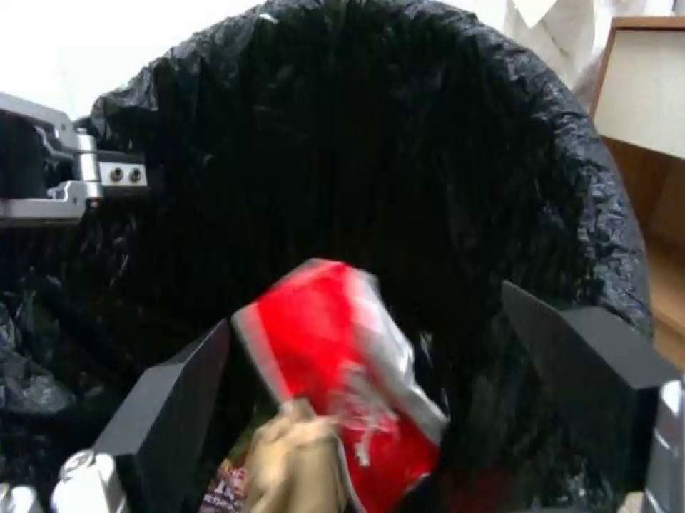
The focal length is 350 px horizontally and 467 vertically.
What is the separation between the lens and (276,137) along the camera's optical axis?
0.825 ft

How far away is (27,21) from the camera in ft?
1.328

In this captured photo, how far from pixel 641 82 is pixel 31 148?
2.749ft

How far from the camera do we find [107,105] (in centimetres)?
19.8

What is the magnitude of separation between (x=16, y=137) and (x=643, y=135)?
32.97 inches

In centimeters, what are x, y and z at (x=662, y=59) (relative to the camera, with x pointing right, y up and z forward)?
(54.3, 24.8, 58.5)

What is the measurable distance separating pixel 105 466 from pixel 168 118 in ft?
0.624

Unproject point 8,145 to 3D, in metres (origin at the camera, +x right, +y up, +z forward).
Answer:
(-0.123, 0.030, 0.128)

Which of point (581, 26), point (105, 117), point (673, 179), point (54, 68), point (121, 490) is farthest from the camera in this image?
point (673, 179)

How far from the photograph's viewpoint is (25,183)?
0.433ft

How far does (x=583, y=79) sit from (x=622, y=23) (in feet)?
0.301

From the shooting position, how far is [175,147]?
0.750 feet

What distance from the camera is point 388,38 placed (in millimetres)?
222

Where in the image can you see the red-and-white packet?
(342, 371)

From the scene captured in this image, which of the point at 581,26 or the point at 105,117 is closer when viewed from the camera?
the point at 105,117

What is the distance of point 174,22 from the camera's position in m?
0.452

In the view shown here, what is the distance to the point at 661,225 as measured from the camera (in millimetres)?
853
